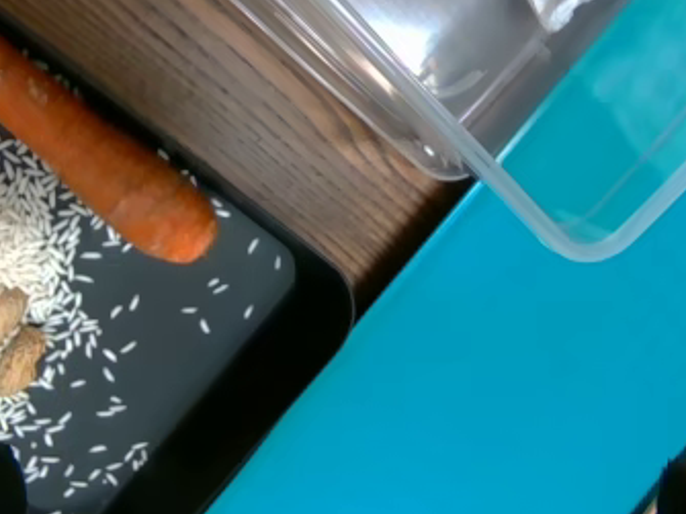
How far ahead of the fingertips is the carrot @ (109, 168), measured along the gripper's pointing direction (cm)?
About 12.9 centimeters
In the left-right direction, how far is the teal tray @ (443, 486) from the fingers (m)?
Right by 0.052 meters
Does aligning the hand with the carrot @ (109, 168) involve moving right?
No
